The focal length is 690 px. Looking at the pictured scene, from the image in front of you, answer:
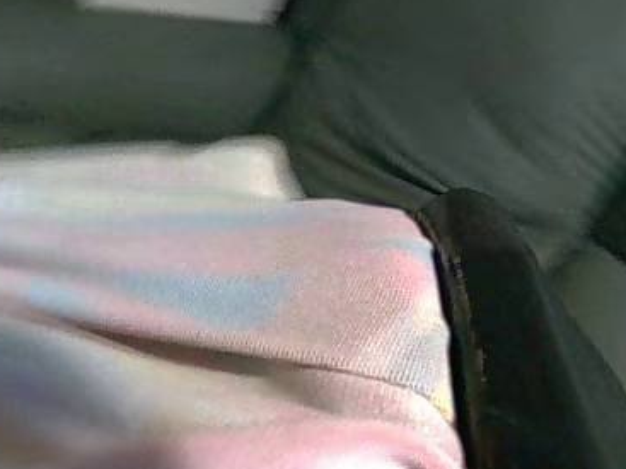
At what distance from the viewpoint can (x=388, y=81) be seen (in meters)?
0.86

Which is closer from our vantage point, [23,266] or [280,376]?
[280,376]

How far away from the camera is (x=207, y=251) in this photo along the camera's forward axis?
86 mm

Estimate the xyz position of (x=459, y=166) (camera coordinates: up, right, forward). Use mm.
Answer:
(81, 175, 805)

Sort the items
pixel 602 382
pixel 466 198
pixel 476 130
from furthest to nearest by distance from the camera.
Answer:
pixel 476 130 > pixel 466 198 > pixel 602 382

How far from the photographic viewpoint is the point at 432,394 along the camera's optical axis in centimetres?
6.3

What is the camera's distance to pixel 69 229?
0.09 m

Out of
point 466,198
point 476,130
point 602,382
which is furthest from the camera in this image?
point 476,130

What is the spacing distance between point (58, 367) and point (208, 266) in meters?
0.02

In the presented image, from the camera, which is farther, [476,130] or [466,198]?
[476,130]

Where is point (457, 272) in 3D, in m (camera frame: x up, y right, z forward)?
(-0.004, 0.015, 0.071)

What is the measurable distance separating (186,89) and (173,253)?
2.969 feet

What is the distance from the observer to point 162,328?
0.248 feet

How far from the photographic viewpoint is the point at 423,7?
32.81 inches

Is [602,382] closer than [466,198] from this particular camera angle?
Yes

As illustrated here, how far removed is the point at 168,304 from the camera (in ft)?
0.26

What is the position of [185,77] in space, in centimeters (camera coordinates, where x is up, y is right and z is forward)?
(21.8, -17.7, 95.0)

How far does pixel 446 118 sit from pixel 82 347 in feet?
2.54

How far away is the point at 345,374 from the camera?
0.07 m

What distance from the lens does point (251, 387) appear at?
2.66 inches

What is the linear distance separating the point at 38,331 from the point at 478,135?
0.76 m
